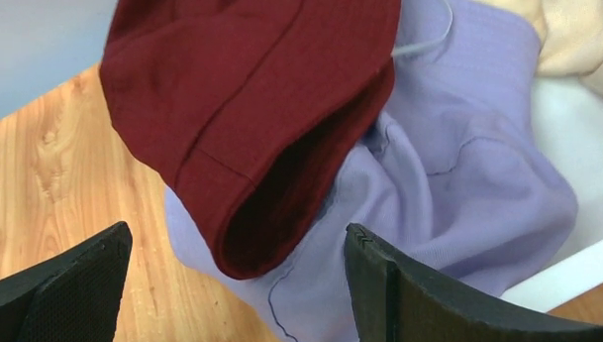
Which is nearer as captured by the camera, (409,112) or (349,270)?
(349,270)

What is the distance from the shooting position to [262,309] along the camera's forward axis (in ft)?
0.554

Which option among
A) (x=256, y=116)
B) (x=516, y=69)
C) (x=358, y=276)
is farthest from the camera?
(x=516, y=69)

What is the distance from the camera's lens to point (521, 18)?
0.261 meters

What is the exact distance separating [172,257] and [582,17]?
280mm

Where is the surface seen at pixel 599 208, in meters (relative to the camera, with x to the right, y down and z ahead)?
(0.147, 0.019, 0.227)

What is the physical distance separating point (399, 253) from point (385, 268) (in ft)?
0.040

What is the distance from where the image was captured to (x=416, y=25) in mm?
257

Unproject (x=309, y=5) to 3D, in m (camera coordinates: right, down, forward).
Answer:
(0.004, -0.085, 0.222)

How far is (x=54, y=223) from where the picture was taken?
13.11 inches

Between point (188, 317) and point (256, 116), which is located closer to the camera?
point (256, 116)

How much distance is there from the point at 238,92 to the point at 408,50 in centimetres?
10.6

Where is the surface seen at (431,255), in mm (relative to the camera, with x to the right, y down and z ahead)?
(41, 27, 141)

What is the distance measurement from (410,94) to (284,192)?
3.86 inches

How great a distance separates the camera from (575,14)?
0.247 metres

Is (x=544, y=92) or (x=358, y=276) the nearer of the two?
(x=358, y=276)

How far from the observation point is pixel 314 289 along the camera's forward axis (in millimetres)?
151

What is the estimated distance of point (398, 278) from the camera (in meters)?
0.098

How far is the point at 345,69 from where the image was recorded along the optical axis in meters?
0.186

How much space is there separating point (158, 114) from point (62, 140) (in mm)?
229

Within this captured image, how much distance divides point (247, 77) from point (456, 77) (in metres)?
0.121

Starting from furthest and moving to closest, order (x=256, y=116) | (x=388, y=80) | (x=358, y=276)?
(x=388, y=80)
(x=256, y=116)
(x=358, y=276)

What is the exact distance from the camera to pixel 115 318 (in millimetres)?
124
